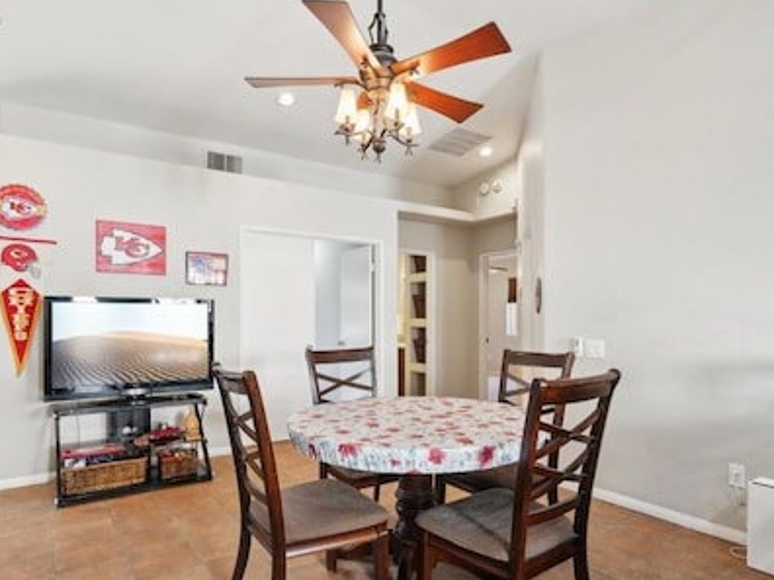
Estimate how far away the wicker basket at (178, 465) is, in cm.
362.7
